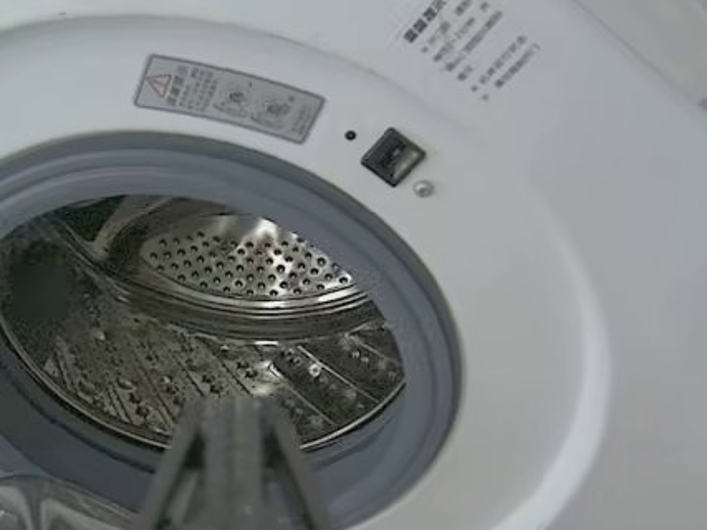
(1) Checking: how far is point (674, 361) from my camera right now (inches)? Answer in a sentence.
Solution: The camera is separated from point (674, 361) by 17.4 inches.
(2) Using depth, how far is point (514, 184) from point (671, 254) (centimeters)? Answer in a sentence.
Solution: As the crow flies, point (514, 184) to point (671, 254) is 7.7 centimeters.
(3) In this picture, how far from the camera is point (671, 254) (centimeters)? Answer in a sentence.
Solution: Point (671, 254) has a depth from the camera of 40.2 centimeters.
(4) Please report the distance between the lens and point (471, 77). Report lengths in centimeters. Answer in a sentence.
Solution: Measured from the camera, point (471, 77) is 35.3 centimeters away.
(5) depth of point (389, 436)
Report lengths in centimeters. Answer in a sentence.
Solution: Point (389, 436) lies at roughly 52.2 centimeters from the camera.
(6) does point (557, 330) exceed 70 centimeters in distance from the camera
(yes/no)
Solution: no
